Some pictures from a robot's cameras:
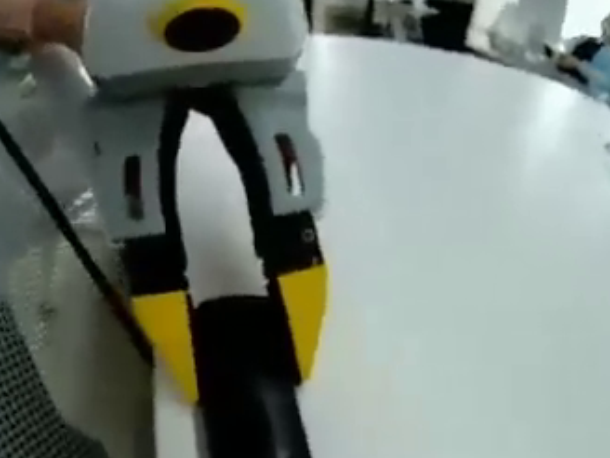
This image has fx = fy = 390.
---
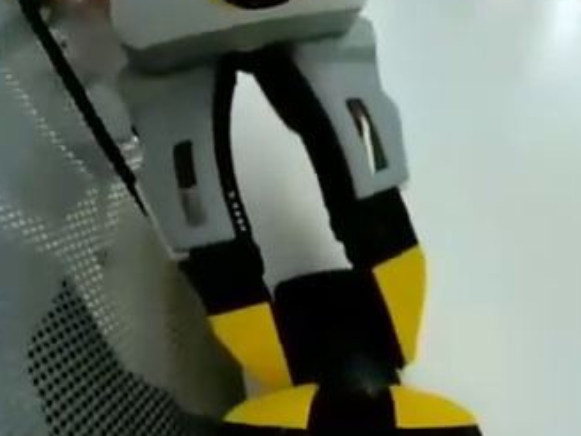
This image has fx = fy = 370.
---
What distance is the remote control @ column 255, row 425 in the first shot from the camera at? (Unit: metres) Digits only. 0.130
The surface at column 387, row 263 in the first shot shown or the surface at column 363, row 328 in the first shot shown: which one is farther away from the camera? surface at column 387, row 263 in the first shot shown
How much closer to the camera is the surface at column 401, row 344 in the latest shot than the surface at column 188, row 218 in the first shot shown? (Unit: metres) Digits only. 0.118
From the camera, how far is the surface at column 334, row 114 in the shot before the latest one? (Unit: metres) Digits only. 0.394
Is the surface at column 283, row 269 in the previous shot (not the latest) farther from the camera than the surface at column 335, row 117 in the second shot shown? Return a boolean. true
